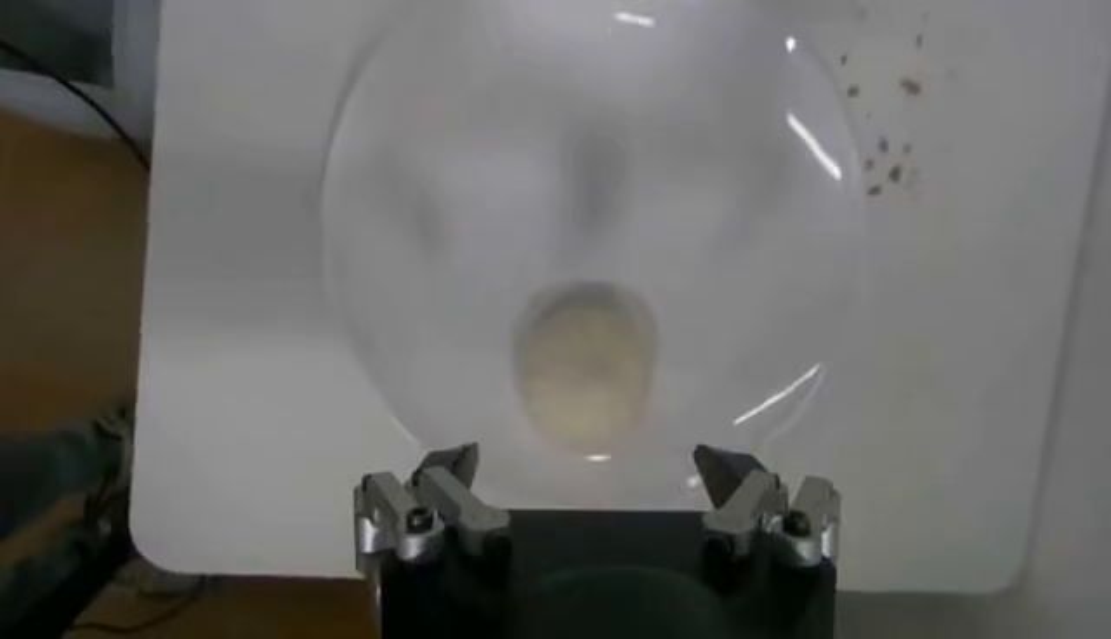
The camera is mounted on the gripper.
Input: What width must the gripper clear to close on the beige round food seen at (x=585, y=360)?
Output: A gripper closing on the beige round food seen at (x=585, y=360) needs an opening of about 8.3 cm.
